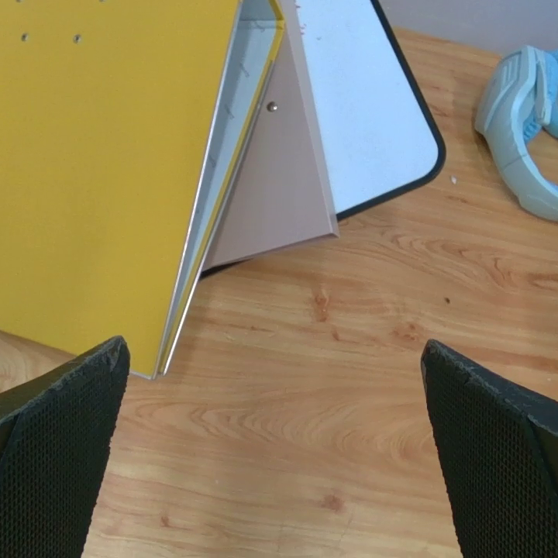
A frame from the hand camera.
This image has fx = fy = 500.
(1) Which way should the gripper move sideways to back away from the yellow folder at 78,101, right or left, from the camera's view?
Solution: right
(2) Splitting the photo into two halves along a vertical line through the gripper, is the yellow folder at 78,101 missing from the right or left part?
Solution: right
